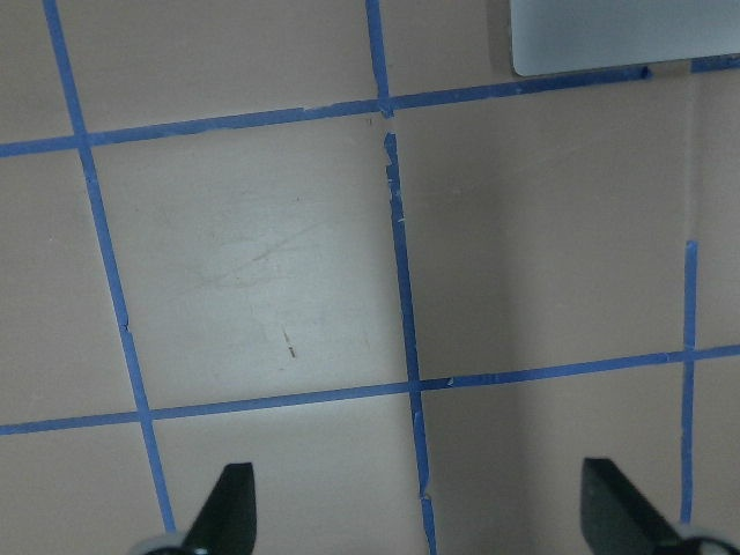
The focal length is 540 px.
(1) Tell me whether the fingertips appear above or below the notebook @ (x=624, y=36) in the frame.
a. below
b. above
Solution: a
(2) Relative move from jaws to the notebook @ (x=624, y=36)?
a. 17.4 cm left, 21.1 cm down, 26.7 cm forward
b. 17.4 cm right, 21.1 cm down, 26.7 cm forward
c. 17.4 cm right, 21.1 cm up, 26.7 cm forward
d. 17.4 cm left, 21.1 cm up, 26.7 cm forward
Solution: c
